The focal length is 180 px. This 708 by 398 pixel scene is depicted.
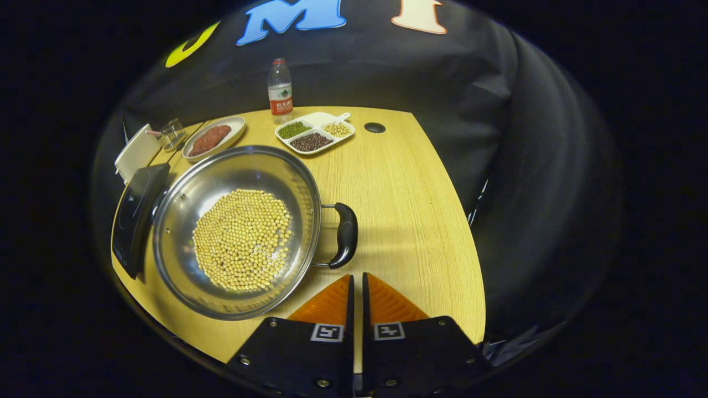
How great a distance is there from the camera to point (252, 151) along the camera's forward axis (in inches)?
9.34

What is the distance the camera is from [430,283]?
20.3 cm

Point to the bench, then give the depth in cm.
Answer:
[420,221], 26.2 cm

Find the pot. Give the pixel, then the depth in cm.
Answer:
[237,231], 21.7 cm

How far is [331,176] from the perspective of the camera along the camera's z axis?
305 millimetres

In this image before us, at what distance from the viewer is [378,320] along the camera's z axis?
3.09 inches

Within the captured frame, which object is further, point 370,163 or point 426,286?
point 370,163

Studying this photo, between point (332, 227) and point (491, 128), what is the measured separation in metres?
0.614

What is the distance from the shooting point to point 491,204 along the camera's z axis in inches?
19.70

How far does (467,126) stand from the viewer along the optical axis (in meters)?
0.461

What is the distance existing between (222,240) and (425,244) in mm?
299

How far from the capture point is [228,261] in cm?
18.7

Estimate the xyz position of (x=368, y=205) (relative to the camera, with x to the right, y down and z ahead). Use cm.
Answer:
(2.0, 0.4, 27.3)

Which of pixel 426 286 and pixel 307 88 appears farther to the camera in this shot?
pixel 307 88

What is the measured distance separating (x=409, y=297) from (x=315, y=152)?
0.316 meters

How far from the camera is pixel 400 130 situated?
422mm

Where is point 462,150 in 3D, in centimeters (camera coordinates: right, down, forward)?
(38.5, -21.6, 52.6)

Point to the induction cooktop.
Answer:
(132,215)

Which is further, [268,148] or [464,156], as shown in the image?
[464,156]

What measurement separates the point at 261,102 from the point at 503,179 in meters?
0.864
